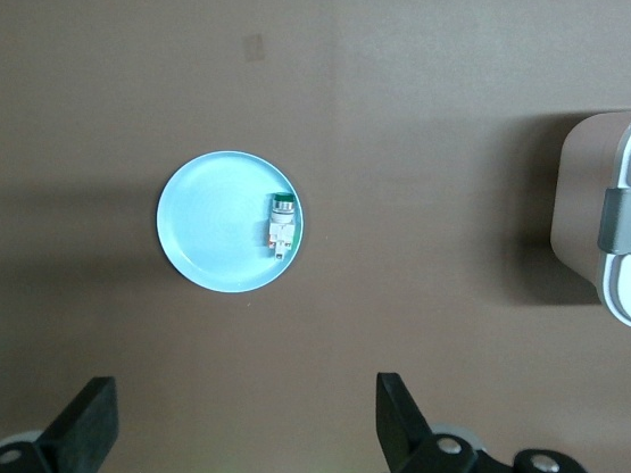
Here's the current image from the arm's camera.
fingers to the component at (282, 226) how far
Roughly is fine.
38 centimetres.
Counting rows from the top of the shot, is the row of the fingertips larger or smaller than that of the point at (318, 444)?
Smaller.
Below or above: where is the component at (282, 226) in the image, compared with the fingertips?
Above.
